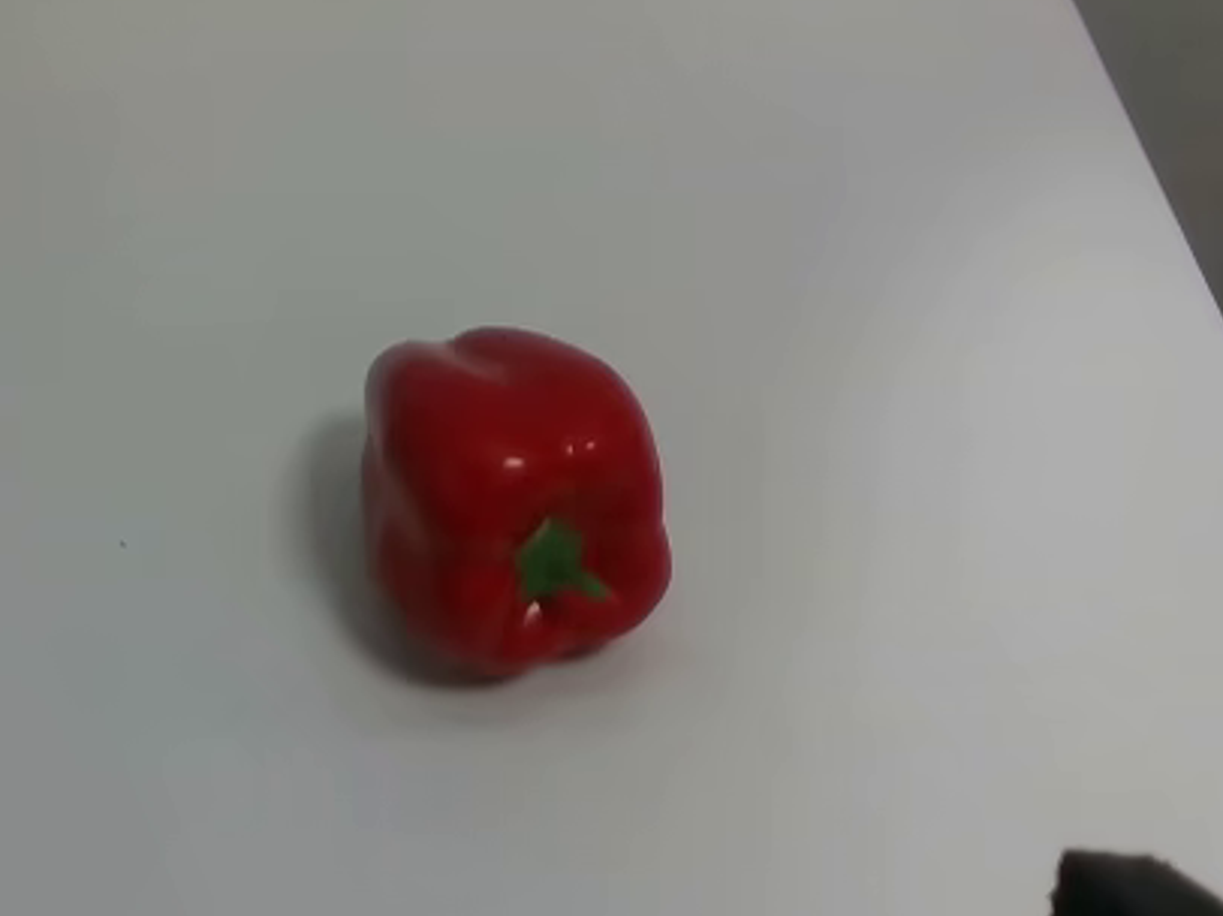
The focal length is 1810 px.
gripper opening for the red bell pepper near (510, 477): 7.4 cm
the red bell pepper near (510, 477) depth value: 42.9 cm
